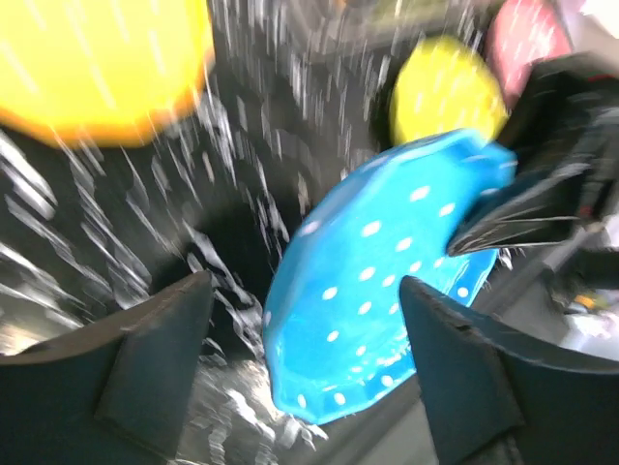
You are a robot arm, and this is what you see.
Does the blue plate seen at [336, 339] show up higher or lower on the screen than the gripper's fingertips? lower
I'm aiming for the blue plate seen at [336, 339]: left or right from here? right
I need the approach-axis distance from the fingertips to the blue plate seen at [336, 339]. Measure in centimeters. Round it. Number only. 2
